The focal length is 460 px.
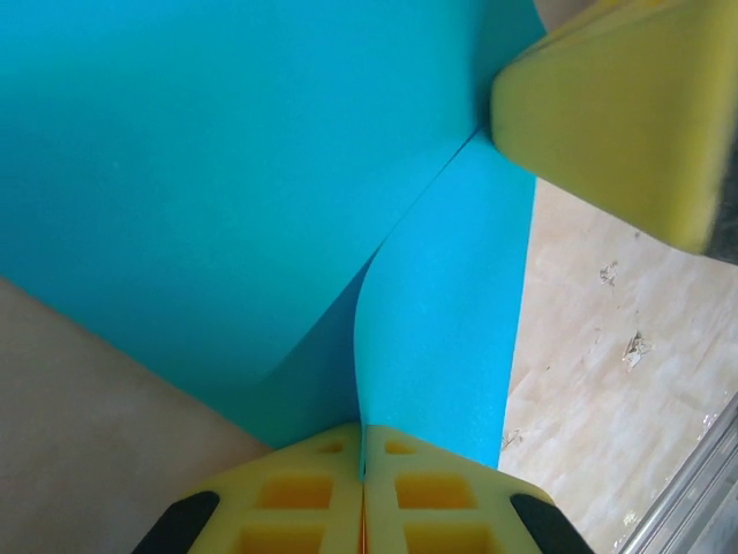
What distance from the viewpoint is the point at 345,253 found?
8.0cm

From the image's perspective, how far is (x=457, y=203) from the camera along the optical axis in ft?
0.296

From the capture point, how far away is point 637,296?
0.476ft

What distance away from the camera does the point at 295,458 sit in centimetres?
7.4

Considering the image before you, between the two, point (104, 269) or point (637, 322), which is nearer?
point (104, 269)

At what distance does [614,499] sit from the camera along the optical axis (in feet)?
0.593

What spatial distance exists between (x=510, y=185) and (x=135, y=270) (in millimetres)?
75

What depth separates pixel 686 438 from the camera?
0.686 feet

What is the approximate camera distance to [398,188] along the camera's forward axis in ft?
0.270

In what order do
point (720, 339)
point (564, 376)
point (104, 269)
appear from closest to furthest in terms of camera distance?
point (104, 269), point (564, 376), point (720, 339)

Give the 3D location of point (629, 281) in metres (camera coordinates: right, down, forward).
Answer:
(0.083, 0.000, 0.140)

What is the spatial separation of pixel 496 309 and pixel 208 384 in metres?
0.066

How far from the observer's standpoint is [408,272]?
0.088 metres

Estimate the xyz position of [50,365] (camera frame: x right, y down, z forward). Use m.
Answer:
(-0.042, 0.011, 0.060)

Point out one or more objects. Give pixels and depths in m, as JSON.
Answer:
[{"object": "paper", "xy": [231, 173], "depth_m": 0.066}]

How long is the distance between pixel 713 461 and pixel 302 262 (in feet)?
0.912

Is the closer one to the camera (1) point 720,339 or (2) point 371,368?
(2) point 371,368
